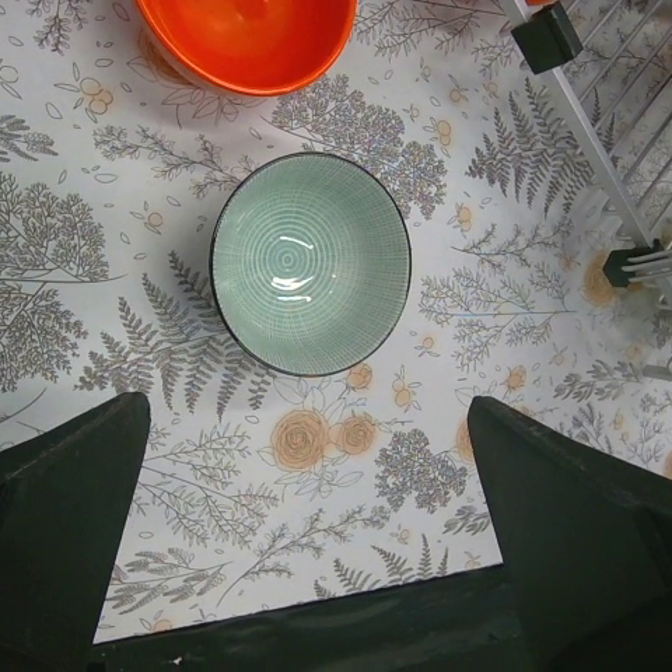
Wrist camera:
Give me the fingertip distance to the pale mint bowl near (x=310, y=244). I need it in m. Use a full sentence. The distance separating the pale mint bowl near (x=310, y=244) from the fingertips is 0.185 m.
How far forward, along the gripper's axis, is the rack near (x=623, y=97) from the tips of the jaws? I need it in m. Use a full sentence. In the gripper's forward direction, the gap from the tips to the rack near (x=623, y=97) measures 0.348 m.
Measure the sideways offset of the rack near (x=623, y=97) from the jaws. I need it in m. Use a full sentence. Seen from the wrist camera, the rack near (x=623, y=97) is offset from the fingertips by 0.249 m right.
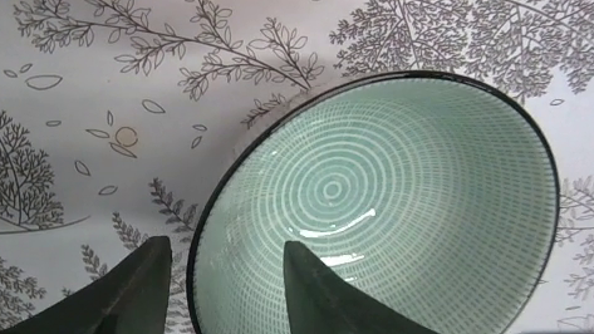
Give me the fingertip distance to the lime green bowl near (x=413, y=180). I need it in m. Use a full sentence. The distance separating the lime green bowl near (x=413, y=180) from the fingertips is 0.076 m.
